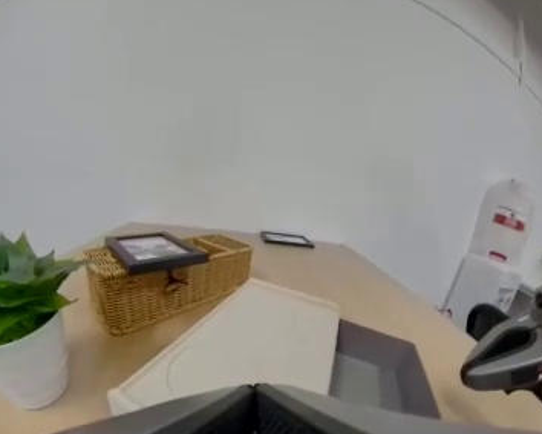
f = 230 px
Question: Compute the depth of the box located at 242,332 in camera coordinates. In m, please.
Answer: approximately 0.213 m

Question: At what distance from the camera does the point at 392,312 appear in m?
Answer: approximately 0.467 m

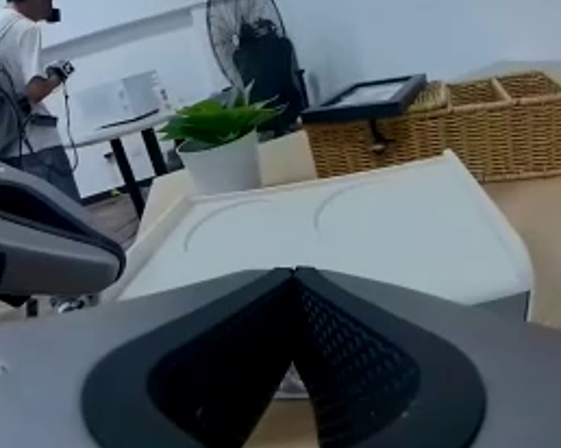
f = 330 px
Question: Compute the depth of the point at 481,242 in camera coordinates. In m, please.
Answer: approximately 0.161 m

Question: At what distance from the camera does the point at 266,59 appear in m?
Answer: approximately 2.009 m

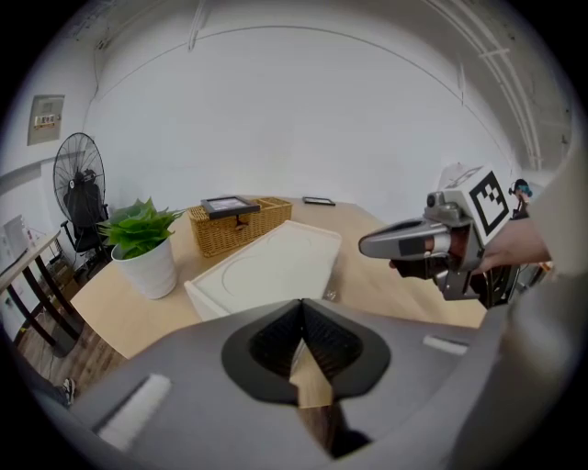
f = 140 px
Question: Compute the depth of the box located at 270,266 in camera coordinates. In m, please.
Answer: approximately 0.190 m

Question: At what distance from the camera does the small knob located at 329,295 appear in m?
Answer: approximately 0.237 m

